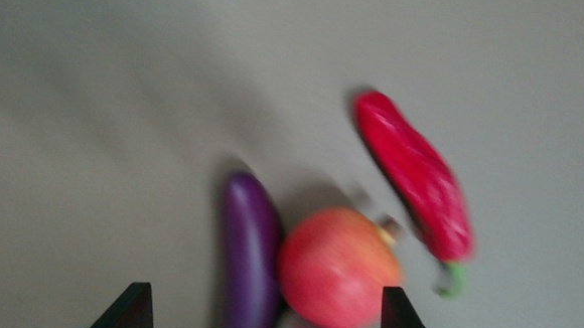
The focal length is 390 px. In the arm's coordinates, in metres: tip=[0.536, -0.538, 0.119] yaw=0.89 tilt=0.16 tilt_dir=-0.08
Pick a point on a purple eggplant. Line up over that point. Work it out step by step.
Purple eggplant: at (252, 222)
Spot straight below the gripper: (263, 231)
Gap right in the image ≈ -0.007 m
Gap up in the image ≈ 0.006 m
Image right, in the arm's axes = (cos(yaw), sin(yaw)) = (cos(0.89), sin(0.89)) = (0.629, 0.777)
Image up, in the arm's axes = (-sin(yaw), cos(yaw)) = (-0.777, 0.629)
Move = gap right · image right + gap up · image up = -0.007 · (0.629, 0.777) + 0.006 · (-0.777, 0.629) = (-0.009, -0.002) m
Target = tip + move = (0.536, -0.538) + (-0.009, -0.002) = (0.527, -0.540) m
Length of the move = √((-0.009)² + (-0.002)²) = 0.009 m
Already lined up (within 0.02 m)? 0.009 < 0.02, so yes
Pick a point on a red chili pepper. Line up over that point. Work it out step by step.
Red chili pepper: at (420, 174)
Spot straight below the gripper: (263, 231)
Gap right in the image ≈ 0.102 m
Gap up in the image ≈ 0.031 m
Image right, in the arm's axes = (cos(yaw), sin(yaw)) = (cos(0.89), sin(0.89)) = (0.629, 0.777)
Image up, in the arm's axes = (-sin(yaw), cos(yaw)) = (-0.777, 0.629)
Move = gap right · image right + gap up · image up = 0.102 · (0.629, 0.777) + 0.031 · (-0.777, 0.629) = (0.040, 0.099) m
Target = tip + move = (0.536, -0.538) + (0.040, 0.099) = (0.576, -0.439) m
Length of the move = √(0.040² + 0.099²) = 0.107 m
Already lined up (within 0.02 m)? 0.107 ≥ 0.02, so no
